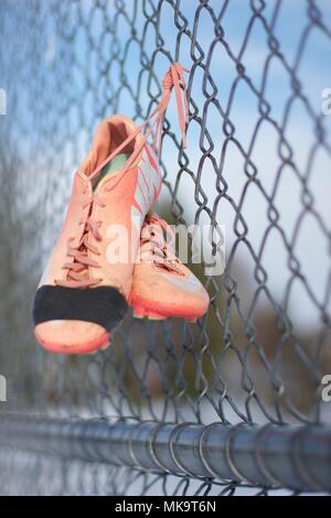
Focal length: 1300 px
Let me know the depth of the shoe sole near (x=161, y=312). Use a full sentence.
=> The camera depth at the shoe sole near (x=161, y=312) is 1.43 m.
For the log: distance between the shoe sole near (x=161, y=312) and point (x=100, y=301)? Use a full sentence.
=> The shoe sole near (x=161, y=312) and point (x=100, y=301) are 0.07 m apart.
How far from the camera would you say point (x=50, y=342) is? Use a full sentence.
=> Measured from the camera, point (x=50, y=342) is 1.38 m away.
How far apart, point to point, are point (x=269, y=436) and point (x=142, y=257)? Use a full sentence.
=> The straight-line distance between point (x=269, y=436) and point (x=142, y=257) is 0.28 m.
how far away is point (x=269, y=436) from the camera in this shot
Use a full sentence.
=> The z-distance from the camera to point (x=269, y=436) is 1.28 m.
What's the z-distance of point (x=100, y=301) from the camera? Use a full sentence.
=> Along the camera's viewing axis, point (x=100, y=301) is 1.40 m out.
